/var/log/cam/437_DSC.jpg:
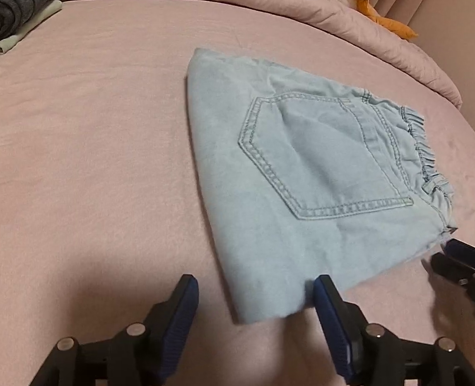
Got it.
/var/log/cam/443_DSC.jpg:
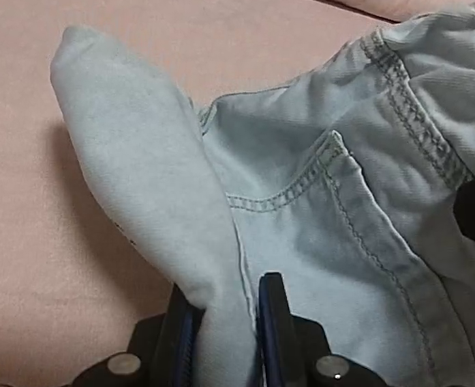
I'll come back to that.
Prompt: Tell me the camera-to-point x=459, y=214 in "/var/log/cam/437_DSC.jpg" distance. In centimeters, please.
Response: About 24.2 cm from the camera.

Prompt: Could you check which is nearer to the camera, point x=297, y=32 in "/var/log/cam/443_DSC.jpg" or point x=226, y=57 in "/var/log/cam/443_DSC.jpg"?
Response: Point x=226, y=57 in "/var/log/cam/443_DSC.jpg".

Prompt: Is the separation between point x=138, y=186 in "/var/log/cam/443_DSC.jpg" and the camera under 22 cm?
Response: yep

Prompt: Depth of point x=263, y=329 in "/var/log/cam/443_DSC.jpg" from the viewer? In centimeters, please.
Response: It's 10.2 cm away.

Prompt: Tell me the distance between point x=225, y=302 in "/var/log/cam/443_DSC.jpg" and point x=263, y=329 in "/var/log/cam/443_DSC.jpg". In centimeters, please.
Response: My estimate is 1.3 cm.

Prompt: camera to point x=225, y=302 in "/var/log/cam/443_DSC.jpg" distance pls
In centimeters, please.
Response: Roughly 10.8 cm.

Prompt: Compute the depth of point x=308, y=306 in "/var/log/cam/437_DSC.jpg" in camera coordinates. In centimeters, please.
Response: Its depth is about 11.3 cm.

